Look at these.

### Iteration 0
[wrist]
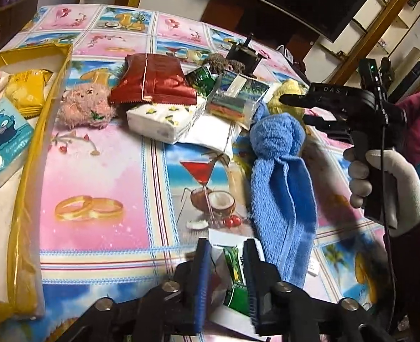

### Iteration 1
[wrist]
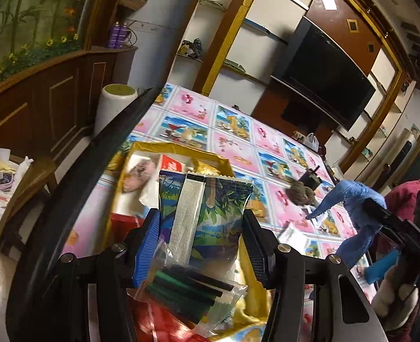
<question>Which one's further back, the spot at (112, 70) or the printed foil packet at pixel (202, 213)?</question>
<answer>the spot at (112, 70)</answer>
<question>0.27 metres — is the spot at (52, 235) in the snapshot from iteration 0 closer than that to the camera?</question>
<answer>yes</answer>
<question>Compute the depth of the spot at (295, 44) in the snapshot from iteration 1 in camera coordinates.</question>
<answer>1.116 metres</answer>
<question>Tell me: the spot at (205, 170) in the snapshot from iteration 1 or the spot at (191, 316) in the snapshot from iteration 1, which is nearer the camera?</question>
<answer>the spot at (191, 316) in the snapshot from iteration 1</answer>
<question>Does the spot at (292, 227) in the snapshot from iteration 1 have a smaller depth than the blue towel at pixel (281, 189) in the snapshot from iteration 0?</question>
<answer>no</answer>
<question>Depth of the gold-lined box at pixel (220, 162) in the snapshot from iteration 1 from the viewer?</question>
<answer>0.347 metres</answer>
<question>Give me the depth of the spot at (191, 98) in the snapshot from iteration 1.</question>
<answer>0.556 metres</answer>
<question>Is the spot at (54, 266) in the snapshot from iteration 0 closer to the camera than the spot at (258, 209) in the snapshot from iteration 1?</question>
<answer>yes</answer>
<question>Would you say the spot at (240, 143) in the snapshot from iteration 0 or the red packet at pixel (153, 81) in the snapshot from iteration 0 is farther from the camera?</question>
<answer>the spot at (240, 143) in the snapshot from iteration 0</answer>
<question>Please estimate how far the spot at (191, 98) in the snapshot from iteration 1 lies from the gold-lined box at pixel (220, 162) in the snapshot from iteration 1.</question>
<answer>0.313 metres</answer>
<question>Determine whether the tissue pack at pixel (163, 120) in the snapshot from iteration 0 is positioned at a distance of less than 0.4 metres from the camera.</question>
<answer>yes</answer>
